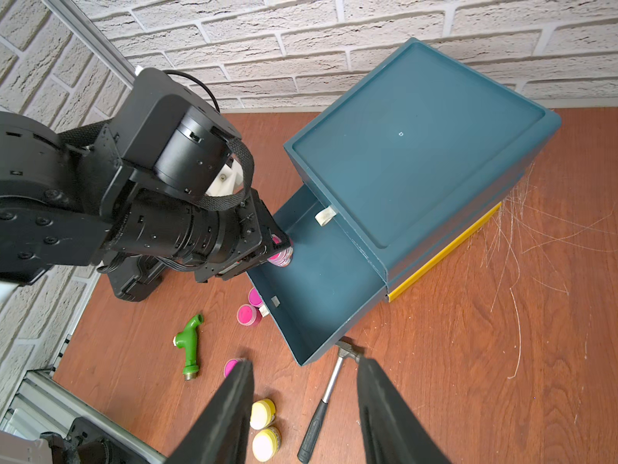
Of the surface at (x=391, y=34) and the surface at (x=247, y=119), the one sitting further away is the surface at (x=247, y=119).
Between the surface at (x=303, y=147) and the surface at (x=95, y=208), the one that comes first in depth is the surface at (x=95, y=208).
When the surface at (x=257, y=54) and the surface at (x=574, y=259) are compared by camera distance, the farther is the surface at (x=257, y=54).
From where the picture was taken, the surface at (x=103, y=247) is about 17.7 cm away.
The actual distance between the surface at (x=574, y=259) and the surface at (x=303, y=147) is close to 40.5 cm.
